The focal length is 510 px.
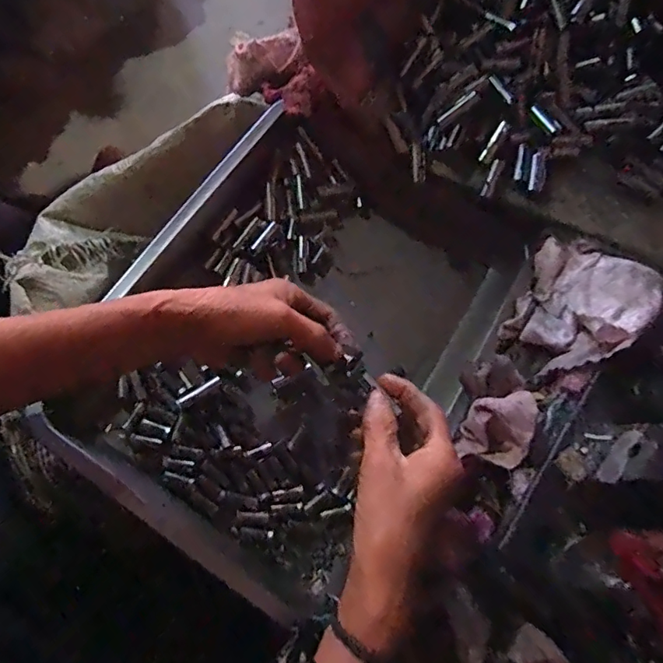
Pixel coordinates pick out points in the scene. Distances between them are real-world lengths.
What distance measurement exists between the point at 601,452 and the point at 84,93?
111.5cm

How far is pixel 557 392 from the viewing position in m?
0.405

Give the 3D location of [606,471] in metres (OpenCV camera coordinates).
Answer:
(0.172, 0.088, 0.352)

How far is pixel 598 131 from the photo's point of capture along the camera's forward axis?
0.462 meters

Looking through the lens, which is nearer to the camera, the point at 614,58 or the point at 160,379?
the point at 160,379

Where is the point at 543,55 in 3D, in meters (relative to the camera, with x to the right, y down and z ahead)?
(0.181, -0.240, 0.453)

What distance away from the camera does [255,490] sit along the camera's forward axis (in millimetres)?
396

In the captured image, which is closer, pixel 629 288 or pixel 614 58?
pixel 629 288

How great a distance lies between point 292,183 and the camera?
0.476m

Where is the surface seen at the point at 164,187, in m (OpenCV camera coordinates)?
(-0.162, -0.139, 0.467)

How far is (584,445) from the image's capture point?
379 millimetres

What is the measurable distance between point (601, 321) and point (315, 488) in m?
0.246

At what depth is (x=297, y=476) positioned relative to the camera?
0.408 metres

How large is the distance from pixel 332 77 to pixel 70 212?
0.916ft

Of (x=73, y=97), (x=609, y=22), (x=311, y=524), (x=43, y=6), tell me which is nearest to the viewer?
(x=311, y=524)

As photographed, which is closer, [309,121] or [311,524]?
[311,524]

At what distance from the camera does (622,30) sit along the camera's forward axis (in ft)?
1.462

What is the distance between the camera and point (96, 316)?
0.301m

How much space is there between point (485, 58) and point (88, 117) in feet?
2.958

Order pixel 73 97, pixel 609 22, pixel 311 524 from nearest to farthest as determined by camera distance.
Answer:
pixel 311 524, pixel 609 22, pixel 73 97

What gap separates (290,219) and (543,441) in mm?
274

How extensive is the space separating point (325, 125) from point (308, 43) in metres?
0.082

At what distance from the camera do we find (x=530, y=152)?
44.8 cm
